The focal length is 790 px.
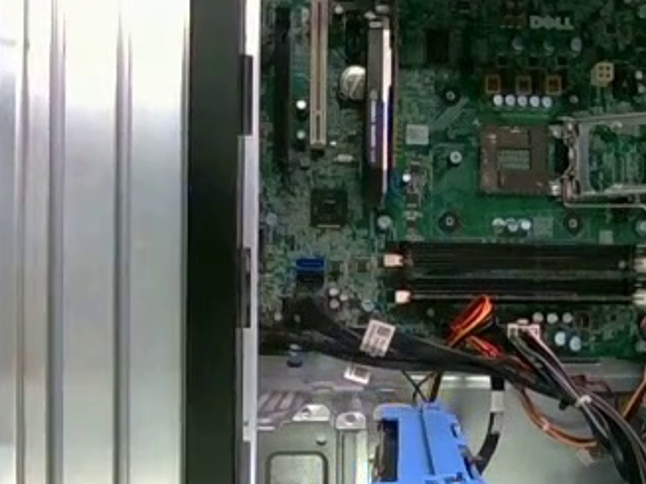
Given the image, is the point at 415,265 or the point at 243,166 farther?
the point at 415,265

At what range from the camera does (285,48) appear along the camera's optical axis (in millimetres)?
468

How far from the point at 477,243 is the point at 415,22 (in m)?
0.137

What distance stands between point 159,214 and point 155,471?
154 millimetres

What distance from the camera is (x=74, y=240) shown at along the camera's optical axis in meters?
0.482

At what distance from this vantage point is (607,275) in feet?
1.481

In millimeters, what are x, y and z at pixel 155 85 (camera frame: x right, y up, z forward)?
(-100, 93, 488)

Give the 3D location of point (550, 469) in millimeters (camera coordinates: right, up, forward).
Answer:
(141, -141, 468)

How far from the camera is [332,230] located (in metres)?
0.463

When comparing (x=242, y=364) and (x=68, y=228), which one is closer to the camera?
(x=242, y=364)

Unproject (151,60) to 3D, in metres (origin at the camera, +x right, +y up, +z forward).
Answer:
(-0.102, 0.108, 0.489)

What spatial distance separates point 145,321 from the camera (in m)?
0.476

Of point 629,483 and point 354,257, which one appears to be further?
point 354,257

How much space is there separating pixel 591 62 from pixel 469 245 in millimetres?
135

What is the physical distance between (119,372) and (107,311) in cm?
3.7

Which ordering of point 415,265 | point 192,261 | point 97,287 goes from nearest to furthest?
point 192,261, point 415,265, point 97,287

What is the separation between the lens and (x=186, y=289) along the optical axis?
30.6 cm

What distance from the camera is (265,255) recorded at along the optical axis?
1.512 feet

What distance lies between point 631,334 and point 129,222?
1.015ft

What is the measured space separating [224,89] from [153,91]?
19.1 centimetres

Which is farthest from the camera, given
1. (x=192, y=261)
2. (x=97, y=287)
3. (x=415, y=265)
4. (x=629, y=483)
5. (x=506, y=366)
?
(x=97, y=287)

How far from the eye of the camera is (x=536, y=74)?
470 millimetres

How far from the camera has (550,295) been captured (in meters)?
0.446
